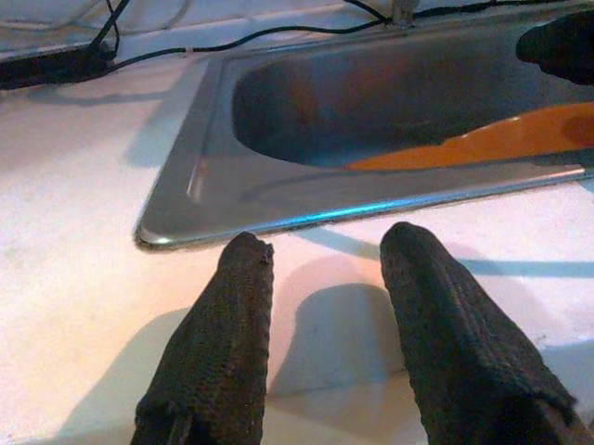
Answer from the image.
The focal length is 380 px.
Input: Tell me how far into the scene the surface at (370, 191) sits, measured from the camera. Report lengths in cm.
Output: I'd estimate 15.0 cm.
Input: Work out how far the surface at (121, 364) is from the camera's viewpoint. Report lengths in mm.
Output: It's about 104 mm away.
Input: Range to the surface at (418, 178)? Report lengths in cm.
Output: About 15.3 cm.
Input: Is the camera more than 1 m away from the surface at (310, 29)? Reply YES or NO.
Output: NO.
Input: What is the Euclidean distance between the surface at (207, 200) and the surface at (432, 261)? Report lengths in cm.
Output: Straight line: 11.6 cm.
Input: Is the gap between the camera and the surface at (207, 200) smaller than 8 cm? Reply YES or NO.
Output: NO.
